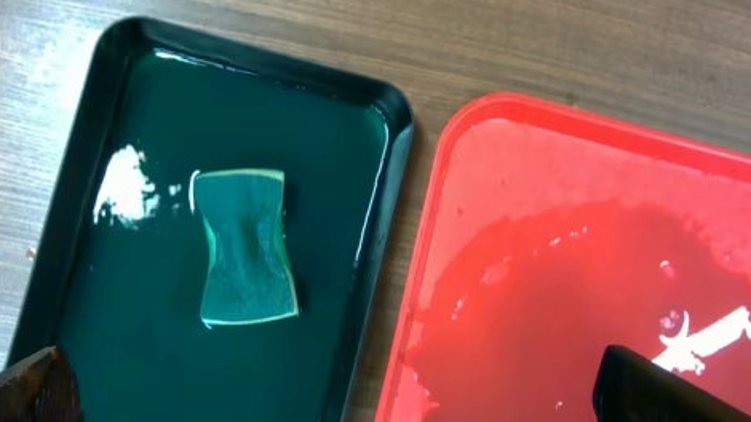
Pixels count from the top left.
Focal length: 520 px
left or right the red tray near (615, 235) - right
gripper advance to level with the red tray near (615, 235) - 23 cm
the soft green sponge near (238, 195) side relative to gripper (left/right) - left
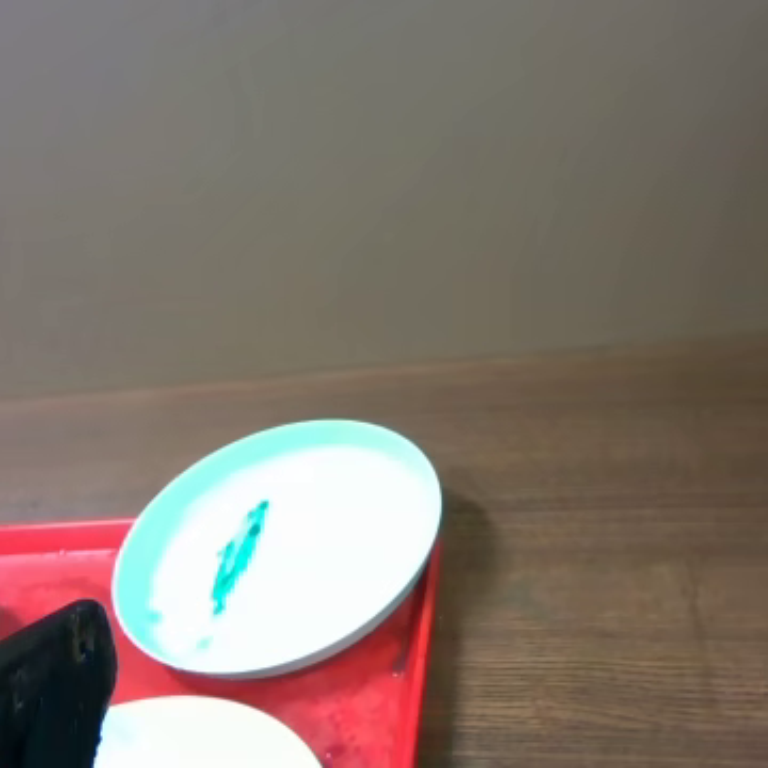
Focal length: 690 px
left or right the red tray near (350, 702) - left
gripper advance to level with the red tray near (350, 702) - 15 cm
